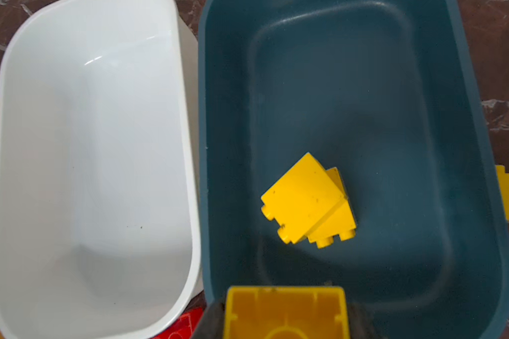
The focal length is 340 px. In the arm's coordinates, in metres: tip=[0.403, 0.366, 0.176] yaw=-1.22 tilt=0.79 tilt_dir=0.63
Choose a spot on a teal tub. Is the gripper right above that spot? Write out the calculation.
Teal tub: at (334, 56)
Going straight down, the gripper lands at: (277, 318)
Error right in the picture ≈ 0.007 m
Error up in the picture ≈ 0.149 m
Picture right, in the arm's axes = (cos(yaw), sin(yaw)) = (cos(-1.22), sin(-1.22)) = (0.344, -0.939)
Picture up, in the arm's axes = (-sin(yaw), cos(yaw)) = (0.939, 0.344)
Move = error right × picture right + error up × picture up = 0.007 × (0.344, -0.939) + 0.149 × (0.939, 0.344) = (0.142, 0.045) m
Target = tip + move = (0.403, 0.366) + (0.142, 0.045) = (0.545, 0.411) m
Distance to move = √(0.142² + 0.045²) = 0.149 m
Lined up (within 0.02 m)? 0.149 ≥ 0.02, so no
